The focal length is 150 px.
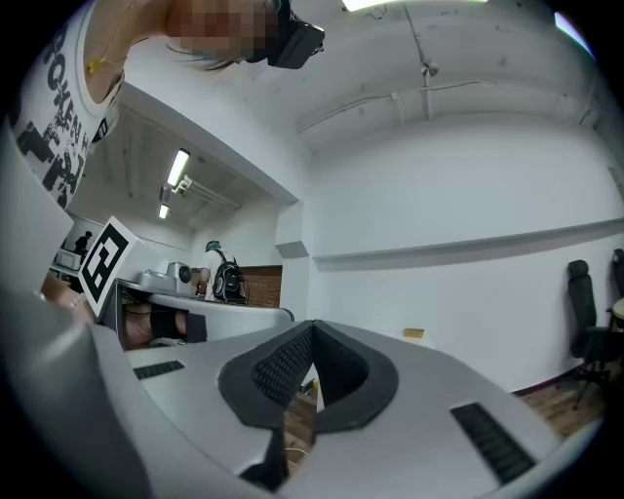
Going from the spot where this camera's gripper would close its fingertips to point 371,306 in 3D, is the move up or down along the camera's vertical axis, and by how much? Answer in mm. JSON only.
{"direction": "down", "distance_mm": 522}

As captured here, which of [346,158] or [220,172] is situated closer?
[346,158]

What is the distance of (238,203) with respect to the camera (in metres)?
3.397

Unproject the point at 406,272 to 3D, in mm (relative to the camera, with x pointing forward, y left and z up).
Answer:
(1247, -872, -231)

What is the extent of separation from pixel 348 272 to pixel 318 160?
5.786ft

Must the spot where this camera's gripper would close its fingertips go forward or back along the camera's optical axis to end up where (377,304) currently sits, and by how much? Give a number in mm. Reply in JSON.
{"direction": "forward", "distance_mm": 1200}

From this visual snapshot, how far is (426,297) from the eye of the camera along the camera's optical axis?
1082mm

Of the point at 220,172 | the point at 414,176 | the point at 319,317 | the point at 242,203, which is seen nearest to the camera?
the point at 414,176

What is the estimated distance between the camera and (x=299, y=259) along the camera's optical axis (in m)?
1.745

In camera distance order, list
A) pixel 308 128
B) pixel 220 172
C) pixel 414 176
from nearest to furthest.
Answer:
pixel 414 176 → pixel 308 128 → pixel 220 172

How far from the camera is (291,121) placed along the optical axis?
1831 millimetres

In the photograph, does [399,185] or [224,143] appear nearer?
[224,143]

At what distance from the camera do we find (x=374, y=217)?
1394 millimetres

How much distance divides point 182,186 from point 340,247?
3.522 metres

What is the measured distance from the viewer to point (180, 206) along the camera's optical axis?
12.085 feet

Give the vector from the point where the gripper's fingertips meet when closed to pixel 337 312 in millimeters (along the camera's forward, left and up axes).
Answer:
(1394, -267, -643)

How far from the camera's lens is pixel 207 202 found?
3.645 metres

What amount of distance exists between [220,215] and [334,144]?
12.086 feet

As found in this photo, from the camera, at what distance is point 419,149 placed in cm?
127.4

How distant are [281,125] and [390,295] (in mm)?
2438

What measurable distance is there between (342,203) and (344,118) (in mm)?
1238

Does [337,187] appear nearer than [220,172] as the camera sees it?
Yes

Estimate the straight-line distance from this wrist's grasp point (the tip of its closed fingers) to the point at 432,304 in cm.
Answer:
147.0

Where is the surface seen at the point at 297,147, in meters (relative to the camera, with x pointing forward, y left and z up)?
(1.882, 0.229, 1.453)

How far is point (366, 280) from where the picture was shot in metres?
1.441

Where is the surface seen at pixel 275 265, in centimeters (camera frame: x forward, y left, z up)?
(207.0, 55.1, -25.5)

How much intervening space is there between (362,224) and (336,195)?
53.5cm
